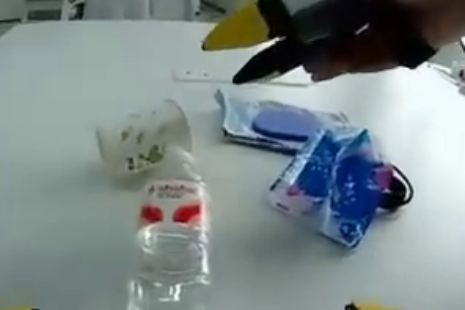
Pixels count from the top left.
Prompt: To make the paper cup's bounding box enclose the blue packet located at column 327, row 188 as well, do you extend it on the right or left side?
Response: right

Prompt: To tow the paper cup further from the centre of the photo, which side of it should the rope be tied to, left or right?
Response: left

